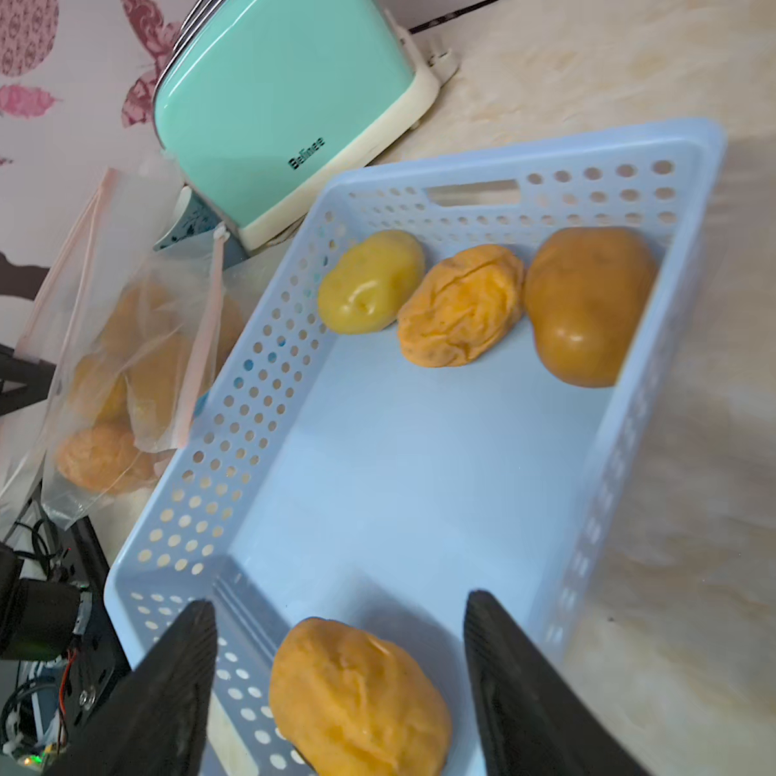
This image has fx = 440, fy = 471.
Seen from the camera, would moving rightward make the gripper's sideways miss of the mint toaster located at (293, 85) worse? yes
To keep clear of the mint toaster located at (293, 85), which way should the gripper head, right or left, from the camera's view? right
